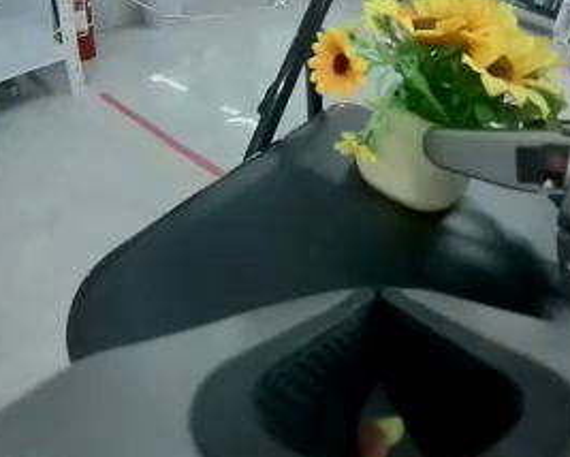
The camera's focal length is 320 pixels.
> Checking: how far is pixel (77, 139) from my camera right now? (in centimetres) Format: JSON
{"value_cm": 90.0}
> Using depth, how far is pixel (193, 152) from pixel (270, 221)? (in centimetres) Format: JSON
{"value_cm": 74.8}
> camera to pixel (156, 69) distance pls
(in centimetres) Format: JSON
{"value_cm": 123.5}
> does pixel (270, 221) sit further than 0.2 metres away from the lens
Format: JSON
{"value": true}
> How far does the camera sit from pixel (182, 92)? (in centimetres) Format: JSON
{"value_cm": 112.9}
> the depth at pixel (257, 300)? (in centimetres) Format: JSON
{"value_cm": 20.1}
